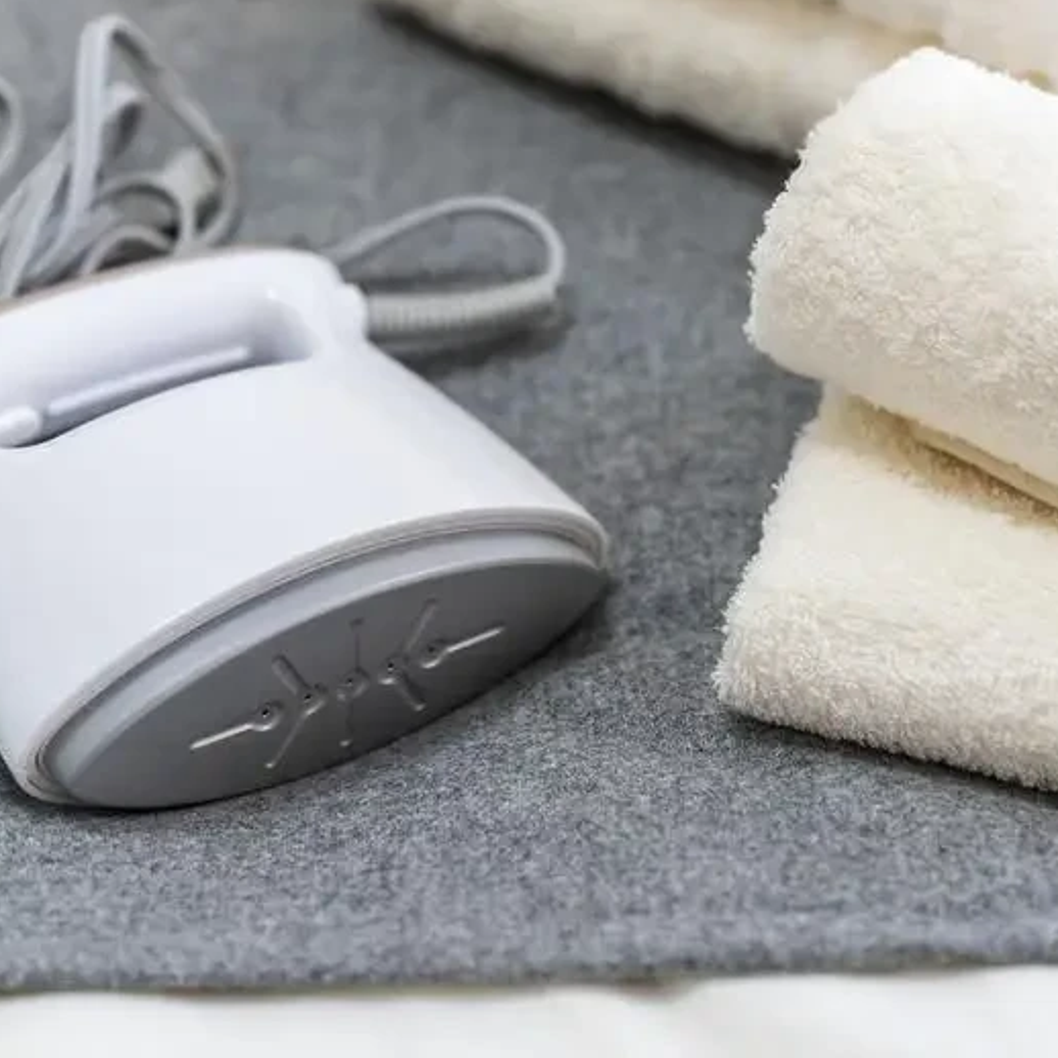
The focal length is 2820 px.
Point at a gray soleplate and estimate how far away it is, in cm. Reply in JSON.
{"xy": [323, 670], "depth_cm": 65.6}
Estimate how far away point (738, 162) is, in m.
0.892
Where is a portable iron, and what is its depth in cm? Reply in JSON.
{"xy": [180, 507], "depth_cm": 66.1}
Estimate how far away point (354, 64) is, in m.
0.959
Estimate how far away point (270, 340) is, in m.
0.761
